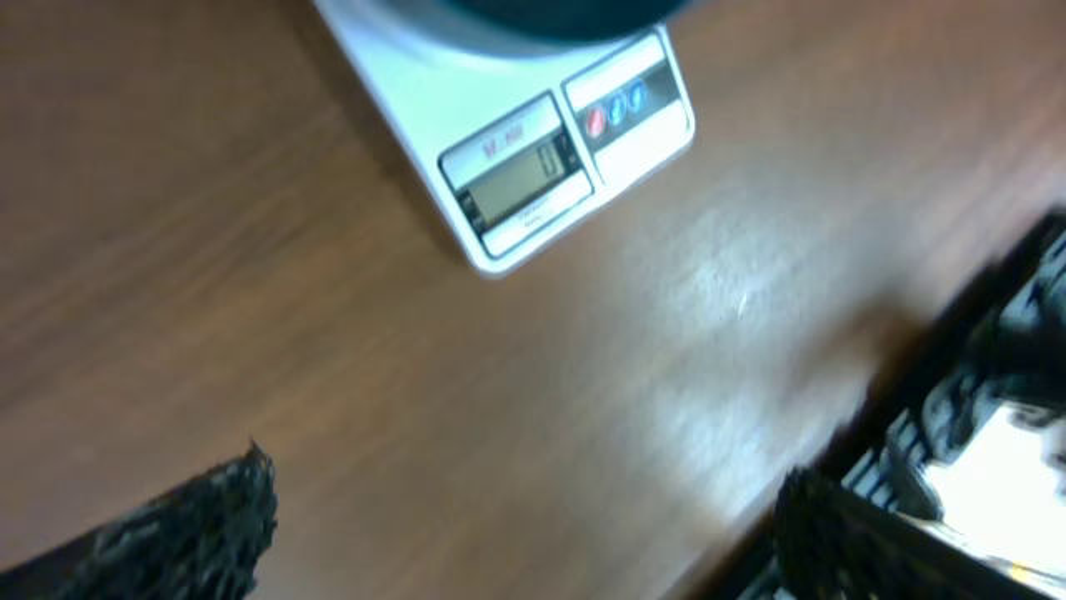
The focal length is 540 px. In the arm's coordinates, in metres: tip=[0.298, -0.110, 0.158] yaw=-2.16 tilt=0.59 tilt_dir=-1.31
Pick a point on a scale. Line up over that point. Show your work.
Scale: at (535, 124)
Going straight down, the gripper lands at: (384, 362)
Offset right in the image ≈ 0.067 m
Offset up in the image ≈ 0.114 m
Image right, in the arm's axes = (cos(yaw), sin(yaw)) = (cos(-2.16), sin(-2.16)) = (-0.556, -0.831)
Image up, in the arm's axes = (-sin(yaw), cos(yaw)) = (0.831, -0.556)
Move = offset right · image right + offset up · image up = 0.067 · (-0.556, -0.831) + 0.114 · (0.831, -0.556) = (0.057, -0.119) m
Target = tip + move = (0.298, -0.110) + (0.057, -0.119) = (0.355, -0.229) m
Distance to move = √(0.057² + (-0.119)²) = 0.132 m
Lined up already (within 0.02 m)? 0.132 ≥ 0.02, so no
